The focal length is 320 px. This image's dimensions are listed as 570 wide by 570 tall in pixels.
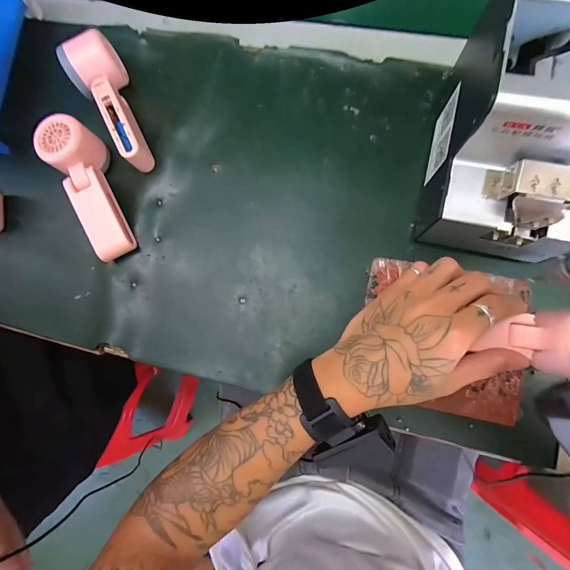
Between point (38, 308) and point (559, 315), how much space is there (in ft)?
1.907

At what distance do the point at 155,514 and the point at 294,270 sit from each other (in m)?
0.263

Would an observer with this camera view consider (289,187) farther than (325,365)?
Yes

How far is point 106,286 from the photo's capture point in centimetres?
37.4

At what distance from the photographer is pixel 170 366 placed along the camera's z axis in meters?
0.355

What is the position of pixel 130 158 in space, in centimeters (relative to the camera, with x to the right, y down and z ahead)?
(-17.0, -13.9, 35.0)

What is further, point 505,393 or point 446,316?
point 505,393

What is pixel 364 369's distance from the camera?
254 mm

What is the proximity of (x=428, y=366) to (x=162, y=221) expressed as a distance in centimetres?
31.9

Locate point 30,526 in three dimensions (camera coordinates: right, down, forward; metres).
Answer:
(-0.394, 0.374, 0.493)

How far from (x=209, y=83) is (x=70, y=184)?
205mm

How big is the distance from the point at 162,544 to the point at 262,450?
4.45 inches

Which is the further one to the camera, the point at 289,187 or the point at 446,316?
the point at 289,187

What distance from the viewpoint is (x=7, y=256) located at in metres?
0.401

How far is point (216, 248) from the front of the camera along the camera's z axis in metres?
0.372

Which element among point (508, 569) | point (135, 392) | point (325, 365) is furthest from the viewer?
point (508, 569)

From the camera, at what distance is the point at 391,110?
367 mm

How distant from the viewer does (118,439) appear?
71.1 cm

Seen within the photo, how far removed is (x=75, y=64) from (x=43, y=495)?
2.067ft

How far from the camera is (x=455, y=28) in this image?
35.7 cm

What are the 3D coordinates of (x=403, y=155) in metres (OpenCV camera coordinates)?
(0.133, -0.145, 0.357)

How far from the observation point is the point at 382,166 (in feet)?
1.187

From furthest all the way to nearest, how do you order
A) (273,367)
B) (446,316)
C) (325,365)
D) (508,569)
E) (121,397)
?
1. (508,569)
2. (121,397)
3. (273,367)
4. (325,365)
5. (446,316)
